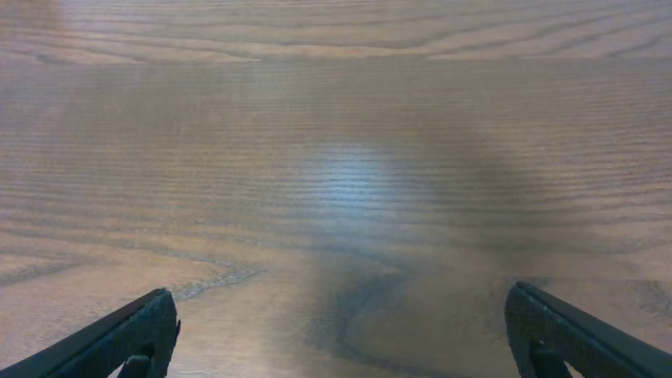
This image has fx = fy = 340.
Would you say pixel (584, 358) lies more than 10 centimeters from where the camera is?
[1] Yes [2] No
[2]
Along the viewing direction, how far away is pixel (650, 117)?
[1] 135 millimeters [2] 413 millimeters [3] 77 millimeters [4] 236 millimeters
[4]
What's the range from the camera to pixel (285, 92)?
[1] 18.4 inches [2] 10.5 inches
[2]
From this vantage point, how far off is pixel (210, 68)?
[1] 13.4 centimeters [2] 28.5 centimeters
[2]
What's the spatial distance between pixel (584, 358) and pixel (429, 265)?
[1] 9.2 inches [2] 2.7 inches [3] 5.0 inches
[3]
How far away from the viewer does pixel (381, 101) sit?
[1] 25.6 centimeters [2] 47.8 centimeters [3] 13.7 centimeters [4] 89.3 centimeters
[1]
